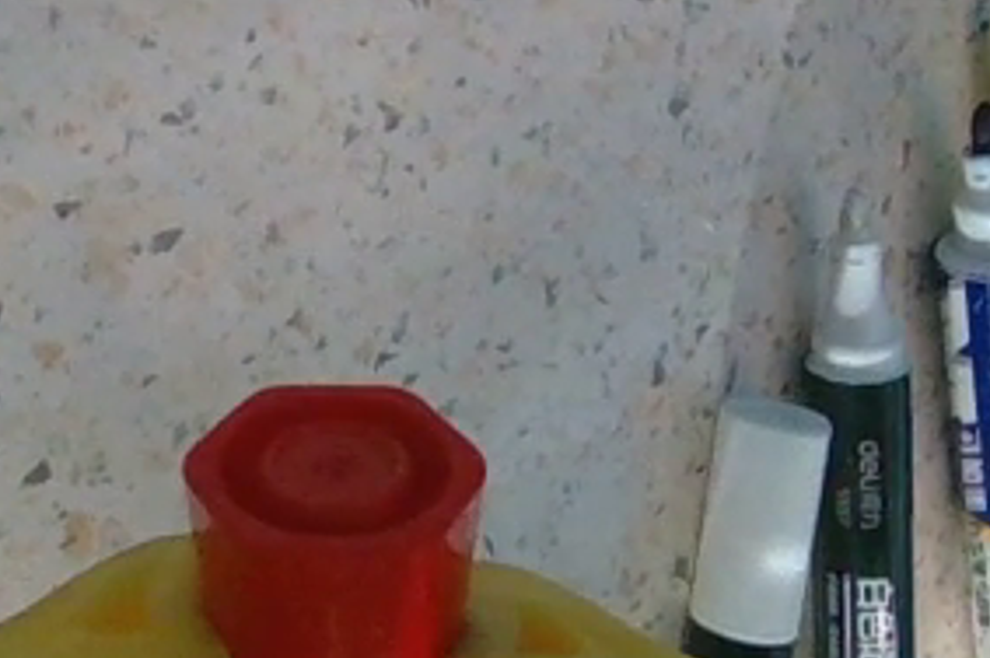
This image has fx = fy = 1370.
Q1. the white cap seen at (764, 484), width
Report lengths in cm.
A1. I'd estimate 1.5 cm.

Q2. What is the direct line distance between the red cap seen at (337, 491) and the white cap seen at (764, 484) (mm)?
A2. They're about 126 mm apart.

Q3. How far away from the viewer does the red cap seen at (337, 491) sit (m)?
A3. I'd say 0.078 m.

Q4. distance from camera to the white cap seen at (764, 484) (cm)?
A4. Roughly 18.6 cm.

